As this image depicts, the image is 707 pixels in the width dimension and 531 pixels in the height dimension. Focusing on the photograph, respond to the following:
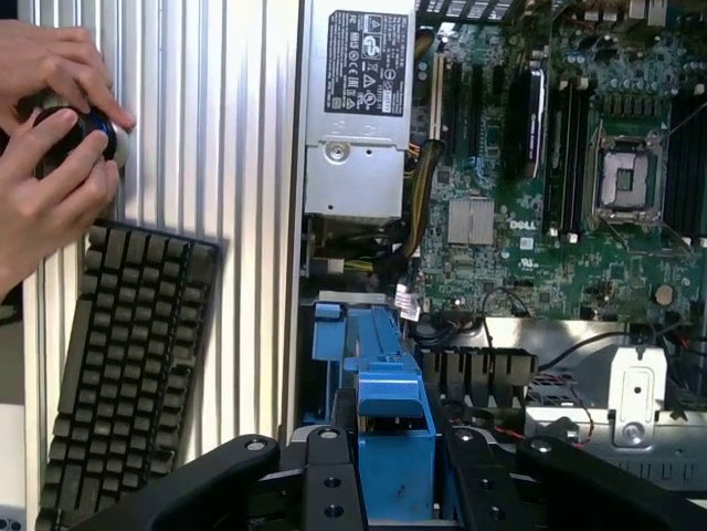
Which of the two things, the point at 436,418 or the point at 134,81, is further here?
the point at 134,81

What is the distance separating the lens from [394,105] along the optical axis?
278 millimetres

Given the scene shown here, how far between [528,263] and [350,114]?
0.845 ft

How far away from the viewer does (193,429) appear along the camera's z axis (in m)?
0.46

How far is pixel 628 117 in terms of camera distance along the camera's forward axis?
43.1cm

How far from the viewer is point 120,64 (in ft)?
1.44

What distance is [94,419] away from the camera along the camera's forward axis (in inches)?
16.76

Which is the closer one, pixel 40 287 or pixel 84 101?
pixel 84 101

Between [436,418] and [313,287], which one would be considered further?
[313,287]

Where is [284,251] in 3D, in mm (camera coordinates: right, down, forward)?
(-71, -20, 453)

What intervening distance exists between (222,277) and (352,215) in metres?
0.22

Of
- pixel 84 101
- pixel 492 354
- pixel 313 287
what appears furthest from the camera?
pixel 84 101

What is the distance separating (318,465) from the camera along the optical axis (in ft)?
0.31

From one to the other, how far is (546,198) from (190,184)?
36.1 cm

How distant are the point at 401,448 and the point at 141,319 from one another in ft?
1.22

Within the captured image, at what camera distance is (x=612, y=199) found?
17.06 inches

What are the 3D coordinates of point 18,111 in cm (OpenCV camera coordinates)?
(-30.7, -14.6, 39.4)

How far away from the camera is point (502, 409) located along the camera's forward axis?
0.36m

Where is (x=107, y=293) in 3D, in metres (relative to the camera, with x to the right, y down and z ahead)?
(-0.236, 0.022, 0.415)

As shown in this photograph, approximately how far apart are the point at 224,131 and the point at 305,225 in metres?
0.20

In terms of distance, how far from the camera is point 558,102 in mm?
418

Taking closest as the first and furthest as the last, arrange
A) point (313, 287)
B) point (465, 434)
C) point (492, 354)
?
point (465, 434)
point (313, 287)
point (492, 354)

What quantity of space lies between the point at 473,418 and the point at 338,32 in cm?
30.0
